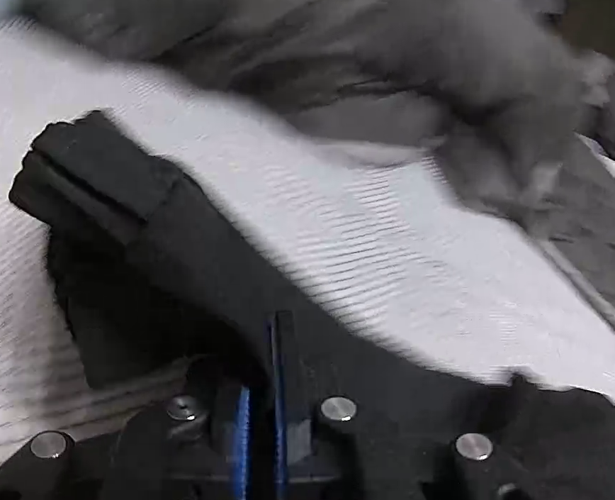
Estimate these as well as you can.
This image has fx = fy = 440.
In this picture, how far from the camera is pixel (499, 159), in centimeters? 76.1 cm
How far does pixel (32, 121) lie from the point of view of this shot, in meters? 0.366 m
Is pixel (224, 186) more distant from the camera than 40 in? no
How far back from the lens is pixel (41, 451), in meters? 0.061 m
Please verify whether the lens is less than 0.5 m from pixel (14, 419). yes
